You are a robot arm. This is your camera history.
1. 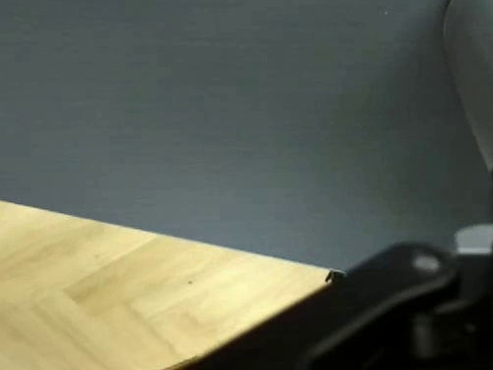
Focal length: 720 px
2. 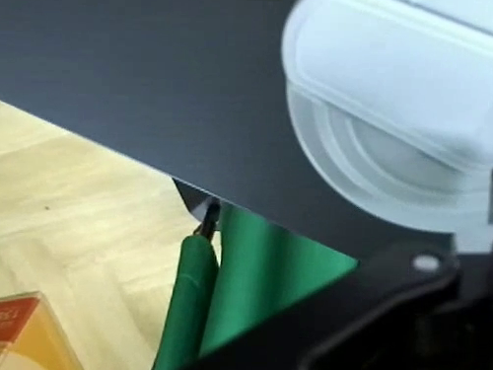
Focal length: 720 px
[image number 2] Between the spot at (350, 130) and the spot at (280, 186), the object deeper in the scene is the spot at (280, 186).
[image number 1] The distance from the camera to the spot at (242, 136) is 51 cm.
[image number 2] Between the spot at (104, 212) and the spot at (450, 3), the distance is 135 cm.
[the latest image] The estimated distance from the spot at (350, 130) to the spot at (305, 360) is 10 cm.
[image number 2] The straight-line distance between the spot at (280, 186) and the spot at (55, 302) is 123 cm.
